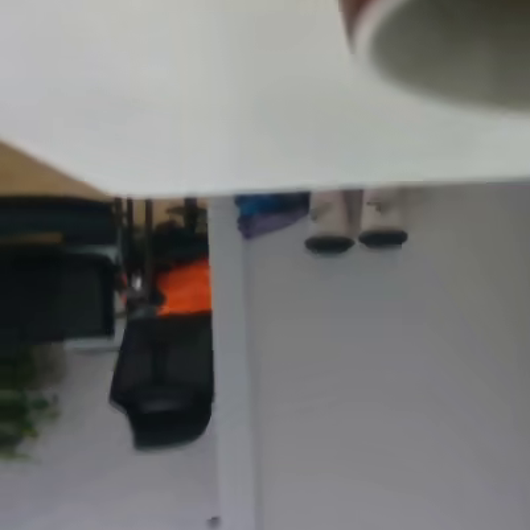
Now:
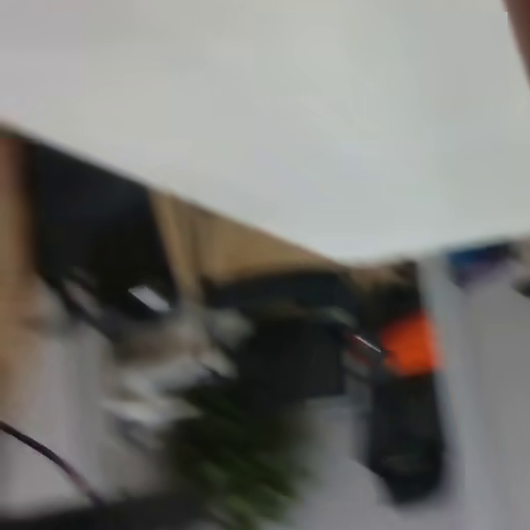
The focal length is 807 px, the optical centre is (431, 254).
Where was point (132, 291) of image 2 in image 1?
out of view
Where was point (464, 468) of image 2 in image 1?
[228, 420]
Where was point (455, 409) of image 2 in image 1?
[226, 359]
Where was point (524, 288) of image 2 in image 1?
[312, 243]
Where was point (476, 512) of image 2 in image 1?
[236, 465]
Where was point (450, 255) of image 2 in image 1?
[238, 201]
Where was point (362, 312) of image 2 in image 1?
[132, 250]
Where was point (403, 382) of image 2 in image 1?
[173, 326]
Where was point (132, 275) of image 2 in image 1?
out of view
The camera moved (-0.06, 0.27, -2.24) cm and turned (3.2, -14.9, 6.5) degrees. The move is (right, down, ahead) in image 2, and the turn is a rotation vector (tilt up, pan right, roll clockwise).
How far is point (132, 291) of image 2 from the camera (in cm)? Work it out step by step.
In image 1: out of view, so can't triangulate
Estimated depth ≈ 249.4 cm
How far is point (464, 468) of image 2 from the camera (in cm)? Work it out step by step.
In image 1: (228, 420)
Lens distortion: small
Without the rotation = (228, 420) rotated by (-3.2, 14.9, -6.5) degrees = (463, 472)
Disparity in y = 472 - 468 = 4 px, too small to triangulate
Estimated depth ≈ 154.8 cm
